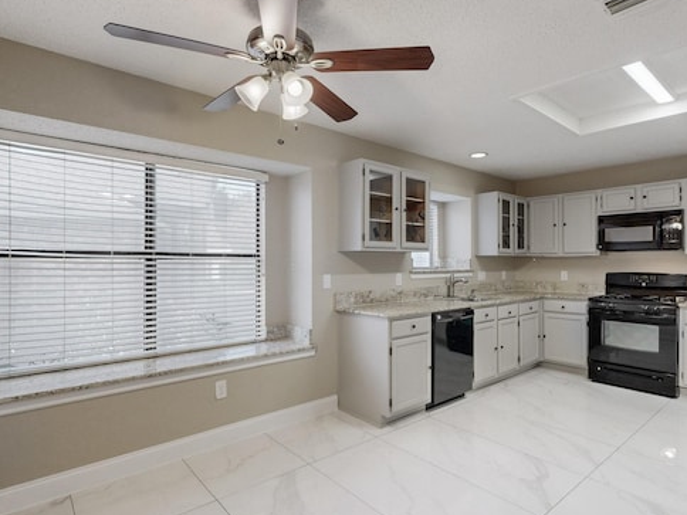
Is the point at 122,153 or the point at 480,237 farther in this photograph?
the point at 480,237

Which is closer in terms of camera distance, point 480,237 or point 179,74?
point 179,74

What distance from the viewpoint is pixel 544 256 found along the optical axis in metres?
5.08

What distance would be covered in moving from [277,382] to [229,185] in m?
1.64

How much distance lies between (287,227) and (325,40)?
1863mm

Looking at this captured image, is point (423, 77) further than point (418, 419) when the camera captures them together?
No

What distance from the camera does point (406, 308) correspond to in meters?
3.51

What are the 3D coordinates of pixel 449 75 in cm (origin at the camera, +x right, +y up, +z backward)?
(65, 111, -245)

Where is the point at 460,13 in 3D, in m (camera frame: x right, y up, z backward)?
(0.54, 1.12, -1.84)

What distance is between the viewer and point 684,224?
3.80m

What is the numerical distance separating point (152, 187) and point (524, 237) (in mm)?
4241

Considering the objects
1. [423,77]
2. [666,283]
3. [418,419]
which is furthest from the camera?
[666,283]

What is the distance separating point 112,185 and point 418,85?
2.17m

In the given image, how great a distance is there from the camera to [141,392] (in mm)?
2648

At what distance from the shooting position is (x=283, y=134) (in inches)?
128

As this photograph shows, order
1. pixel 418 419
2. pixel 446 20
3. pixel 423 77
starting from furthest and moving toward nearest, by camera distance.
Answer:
pixel 418 419 → pixel 423 77 → pixel 446 20

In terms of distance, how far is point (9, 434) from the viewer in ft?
7.47

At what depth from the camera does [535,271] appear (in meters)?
5.32

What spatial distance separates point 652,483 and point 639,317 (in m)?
2.08

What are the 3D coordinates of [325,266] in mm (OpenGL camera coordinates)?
(-139, -72, -3528)

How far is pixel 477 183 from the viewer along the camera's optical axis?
495 centimetres

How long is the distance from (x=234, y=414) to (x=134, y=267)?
1274 mm

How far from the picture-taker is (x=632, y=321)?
3.86 m
